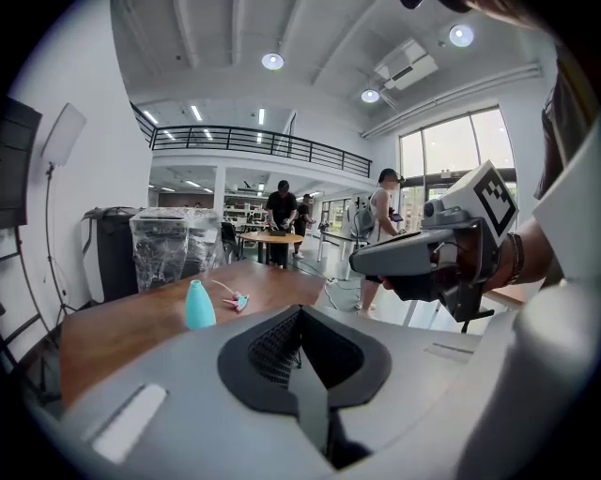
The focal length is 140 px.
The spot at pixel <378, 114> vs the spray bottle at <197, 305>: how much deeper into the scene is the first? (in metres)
Approximately 3.53 m.
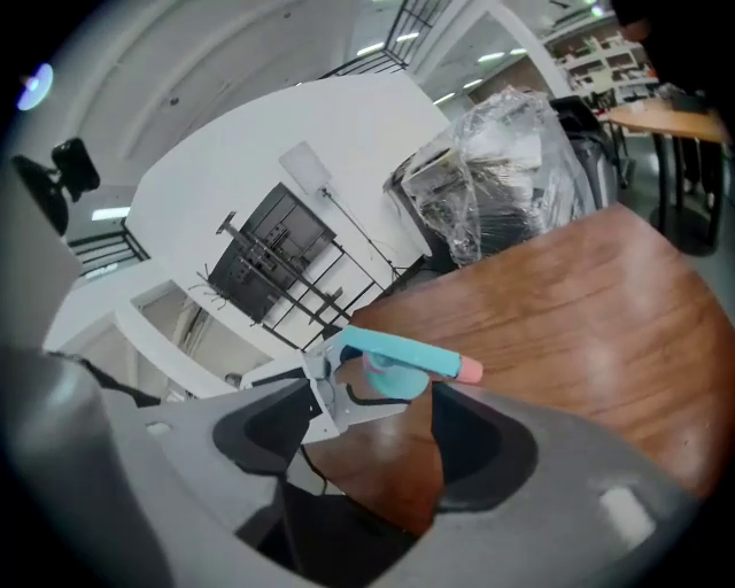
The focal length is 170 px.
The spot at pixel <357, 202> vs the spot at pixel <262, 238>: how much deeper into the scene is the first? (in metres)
Approximately 0.24 m.
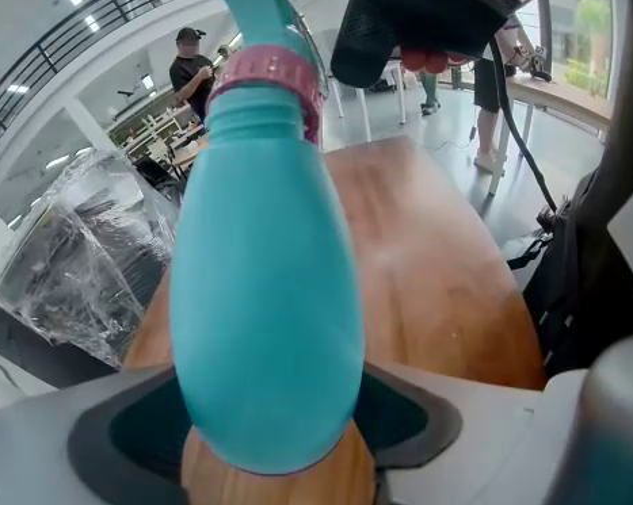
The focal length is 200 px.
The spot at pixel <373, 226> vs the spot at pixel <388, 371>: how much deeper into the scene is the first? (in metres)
Approximately 0.25 m.
